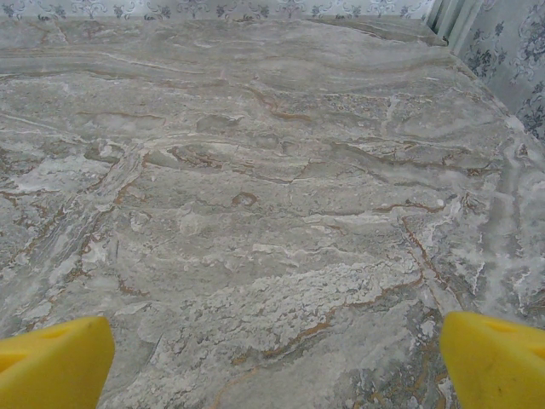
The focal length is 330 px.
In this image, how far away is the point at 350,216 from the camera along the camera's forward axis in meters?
0.202

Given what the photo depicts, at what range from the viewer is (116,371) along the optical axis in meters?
0.142

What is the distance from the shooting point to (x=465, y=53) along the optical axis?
0.414 metres

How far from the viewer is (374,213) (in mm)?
204

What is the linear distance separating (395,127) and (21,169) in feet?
0.871

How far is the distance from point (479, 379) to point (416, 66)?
31.7 cm

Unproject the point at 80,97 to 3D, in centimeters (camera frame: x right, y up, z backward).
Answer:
(-15.5, 8.6, -26.5)

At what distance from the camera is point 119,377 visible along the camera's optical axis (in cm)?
14.0

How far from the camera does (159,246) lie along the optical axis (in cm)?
18.2

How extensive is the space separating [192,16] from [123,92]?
0.176 m

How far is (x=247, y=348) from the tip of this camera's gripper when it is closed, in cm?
6.6

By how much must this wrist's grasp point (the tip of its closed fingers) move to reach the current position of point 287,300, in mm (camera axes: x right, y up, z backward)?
(6, -12, -73)

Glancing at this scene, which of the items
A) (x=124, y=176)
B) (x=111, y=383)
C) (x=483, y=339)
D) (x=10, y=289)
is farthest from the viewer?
(x=124, y=176)

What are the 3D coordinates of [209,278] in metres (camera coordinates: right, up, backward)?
(-0.033, -0.038, -0.172)

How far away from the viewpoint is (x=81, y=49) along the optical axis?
1.025ft

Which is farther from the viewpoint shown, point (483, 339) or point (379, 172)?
point (379, 172)

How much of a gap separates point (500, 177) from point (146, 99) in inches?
10.71

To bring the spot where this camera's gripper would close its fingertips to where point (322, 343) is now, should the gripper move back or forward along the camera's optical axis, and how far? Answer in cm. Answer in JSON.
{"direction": "forward", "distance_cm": 6.0}

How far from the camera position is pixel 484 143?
9.96 inches

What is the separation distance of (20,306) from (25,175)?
0.093 metres

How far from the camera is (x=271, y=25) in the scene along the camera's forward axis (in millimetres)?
367

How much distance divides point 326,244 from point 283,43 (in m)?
0.242

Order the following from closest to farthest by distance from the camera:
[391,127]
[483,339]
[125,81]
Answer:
[483,339], [391,127], [125,81]

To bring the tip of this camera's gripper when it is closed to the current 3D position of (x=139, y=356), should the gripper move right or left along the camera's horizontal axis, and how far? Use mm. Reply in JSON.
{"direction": "left", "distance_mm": 61}

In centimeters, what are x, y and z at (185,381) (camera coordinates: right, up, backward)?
(-3.8, -7.5, -14.1)

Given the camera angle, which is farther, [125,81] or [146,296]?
[125,81]
